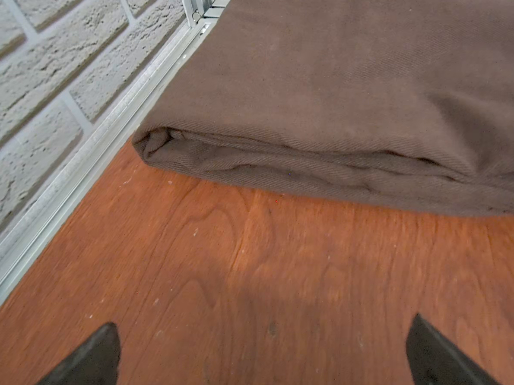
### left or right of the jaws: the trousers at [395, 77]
right

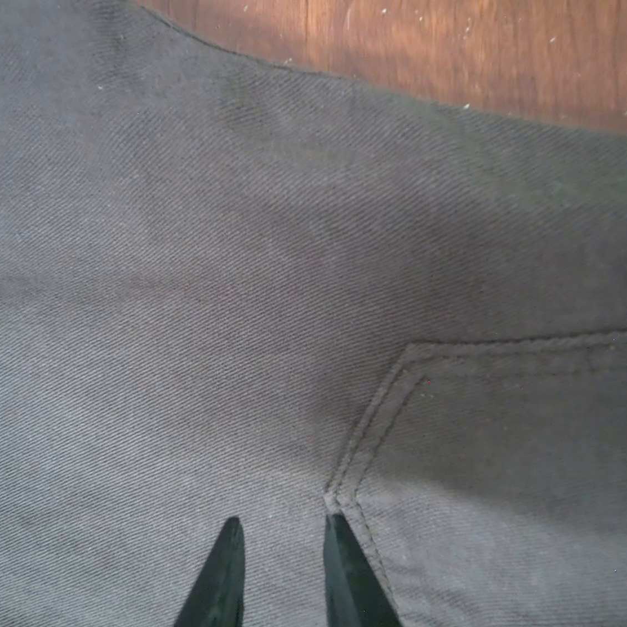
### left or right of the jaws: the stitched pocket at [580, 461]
right

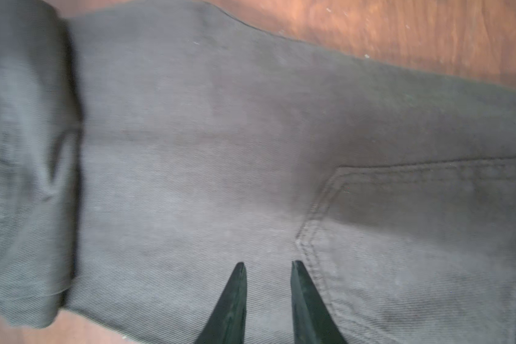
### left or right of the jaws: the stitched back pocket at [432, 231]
right

